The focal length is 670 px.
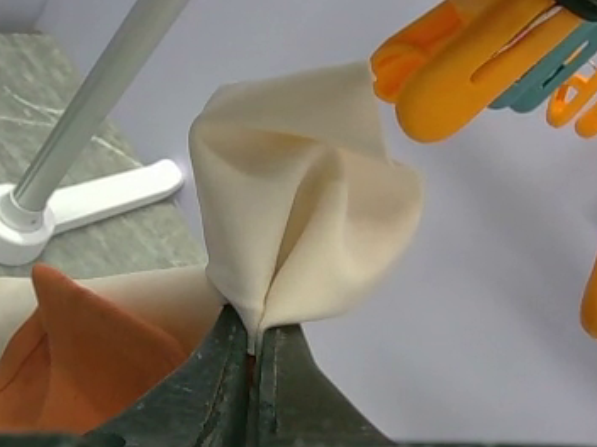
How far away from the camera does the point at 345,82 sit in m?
0.132

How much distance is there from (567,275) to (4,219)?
403mm

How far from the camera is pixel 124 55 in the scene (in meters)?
0.390

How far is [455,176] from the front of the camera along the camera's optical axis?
0.509 m

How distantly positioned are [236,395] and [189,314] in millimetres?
61

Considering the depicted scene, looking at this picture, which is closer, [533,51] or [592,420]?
[533,51]

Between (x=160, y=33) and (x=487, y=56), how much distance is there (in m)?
0.288

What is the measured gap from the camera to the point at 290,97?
134 millimetres

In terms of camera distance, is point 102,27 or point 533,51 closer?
point 533,51

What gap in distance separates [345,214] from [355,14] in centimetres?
42.5

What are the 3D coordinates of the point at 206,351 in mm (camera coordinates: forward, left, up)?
(111, 15, -21)

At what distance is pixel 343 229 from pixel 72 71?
0.606 meters

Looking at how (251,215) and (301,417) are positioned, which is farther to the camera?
(251,215)

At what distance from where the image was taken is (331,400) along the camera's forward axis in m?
0.090

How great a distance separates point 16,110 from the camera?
1.930 ft

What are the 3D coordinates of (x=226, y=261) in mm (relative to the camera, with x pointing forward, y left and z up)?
(134, 15, -8)

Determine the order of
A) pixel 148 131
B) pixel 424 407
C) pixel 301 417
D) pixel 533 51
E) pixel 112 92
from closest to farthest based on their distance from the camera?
pixel 301 417
pixel 533 51
pixel 112 92
pixel 424 407
pixel 148 131

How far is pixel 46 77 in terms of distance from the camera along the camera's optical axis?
64.6cm

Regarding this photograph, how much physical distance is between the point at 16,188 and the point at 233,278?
387 mm

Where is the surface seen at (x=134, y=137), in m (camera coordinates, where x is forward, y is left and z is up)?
(0.661, 0.163, 0.085)

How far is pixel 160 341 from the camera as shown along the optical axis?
15.5 cm

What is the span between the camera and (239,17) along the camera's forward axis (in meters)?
0.584

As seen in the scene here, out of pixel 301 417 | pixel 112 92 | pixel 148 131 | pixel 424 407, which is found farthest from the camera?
pixel 148 131
